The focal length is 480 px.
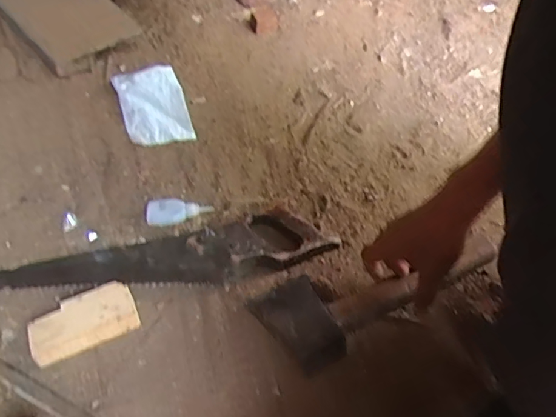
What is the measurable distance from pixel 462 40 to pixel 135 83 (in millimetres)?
643

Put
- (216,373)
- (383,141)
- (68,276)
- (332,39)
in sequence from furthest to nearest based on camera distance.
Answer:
(332,39), (383,141), (68,276), (216,373)

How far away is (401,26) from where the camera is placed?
981 millimetres

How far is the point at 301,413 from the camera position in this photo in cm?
45.4

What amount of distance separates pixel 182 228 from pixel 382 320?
0.267 metres

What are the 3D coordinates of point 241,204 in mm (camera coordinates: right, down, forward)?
(-47, -5, 630)

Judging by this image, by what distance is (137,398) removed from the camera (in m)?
0.466

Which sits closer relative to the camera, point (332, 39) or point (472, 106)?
point (472, 106)

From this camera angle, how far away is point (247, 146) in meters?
0.700

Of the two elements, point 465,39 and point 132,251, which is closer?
point 132,251

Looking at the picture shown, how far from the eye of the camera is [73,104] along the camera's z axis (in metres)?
0.672

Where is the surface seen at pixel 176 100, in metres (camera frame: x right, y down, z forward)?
(-0.147, -0.156, 0.698)

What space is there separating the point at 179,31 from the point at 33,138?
0.324 meters

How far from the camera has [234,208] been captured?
0.626m

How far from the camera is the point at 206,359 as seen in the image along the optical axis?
49.0 cm

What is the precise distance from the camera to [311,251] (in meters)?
0.570

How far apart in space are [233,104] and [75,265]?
13.81 inches

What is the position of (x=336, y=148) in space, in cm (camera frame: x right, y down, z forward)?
(8.7, -8.8, 71.4)

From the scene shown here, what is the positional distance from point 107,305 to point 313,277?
226 mm

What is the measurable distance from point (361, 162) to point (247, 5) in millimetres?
434

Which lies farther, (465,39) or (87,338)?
(465,39)

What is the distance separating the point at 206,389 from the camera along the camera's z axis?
0.467m

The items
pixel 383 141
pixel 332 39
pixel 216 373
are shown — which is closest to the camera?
pixel 216 373
